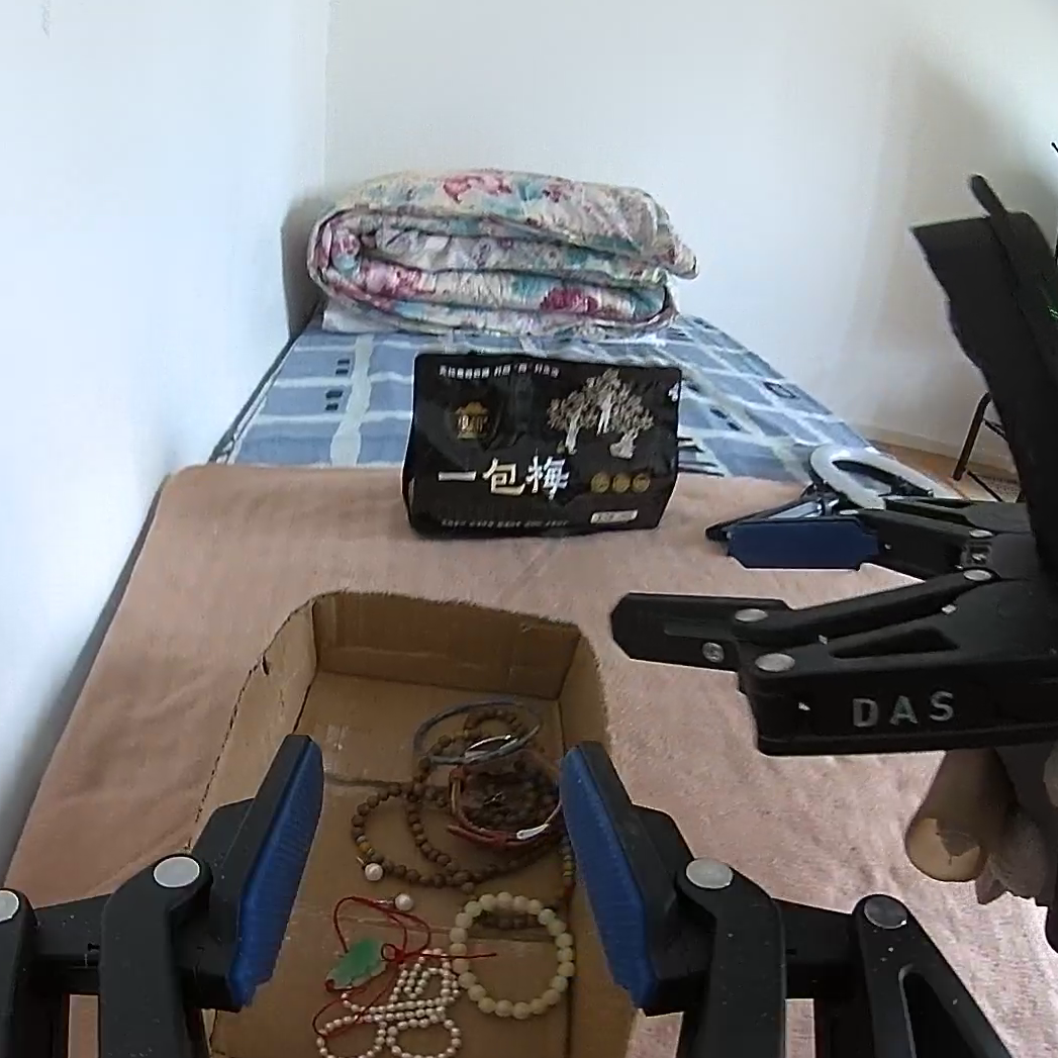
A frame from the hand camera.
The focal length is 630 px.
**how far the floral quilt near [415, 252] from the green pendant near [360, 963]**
1071 millimeters

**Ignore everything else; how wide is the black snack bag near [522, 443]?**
145 millimeters

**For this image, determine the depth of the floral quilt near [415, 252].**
984 millimeters

